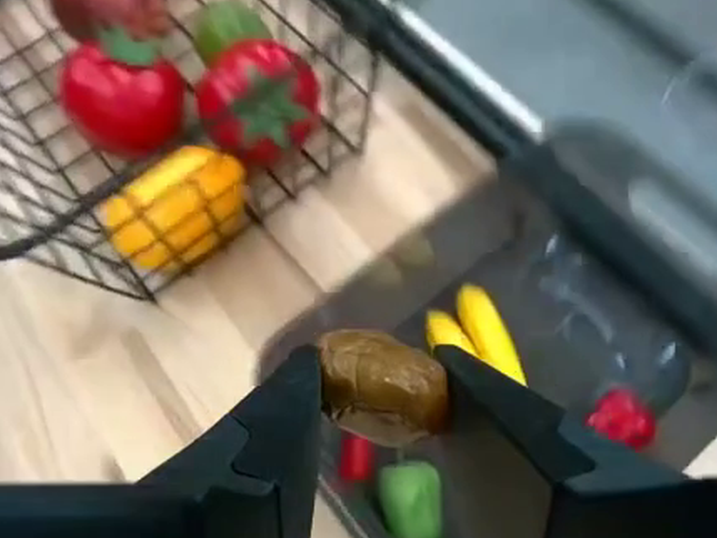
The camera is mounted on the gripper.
How much does the yellow-orange round fruit @ x=183, y=199 measure along its longest side?
Answer: 7.7 cm.
What's the camera depth reading for the yellow-orange round fruit @ x=183, y=199?
Answer: 27.8 cm.
Does the yellow-orange round fruit @ x=183, y=199 measure less than 3 cm from side to side?
Answer: No.
Depth to the yellow banana @ x=480, y=318, please.
Answer: 27.4 cm.
